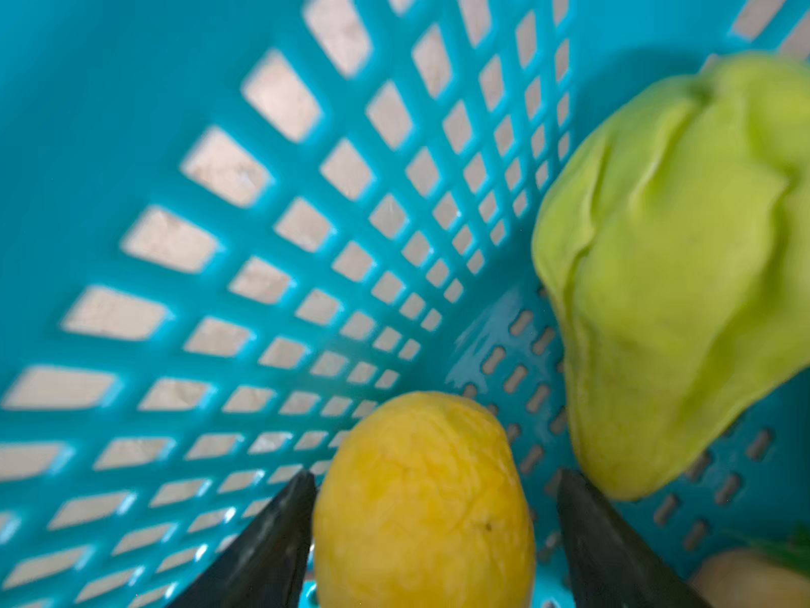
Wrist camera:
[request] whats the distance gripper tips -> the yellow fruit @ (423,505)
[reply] 1.0 inches
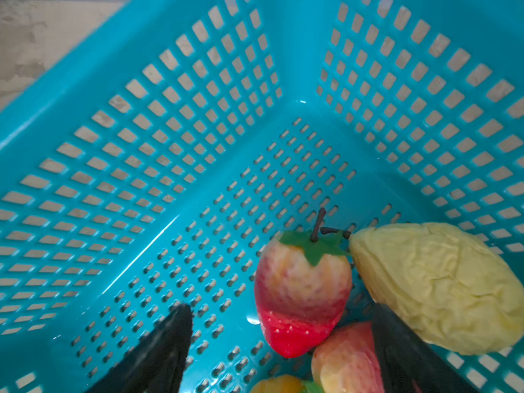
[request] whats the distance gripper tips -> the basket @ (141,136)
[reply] 4.6 inches
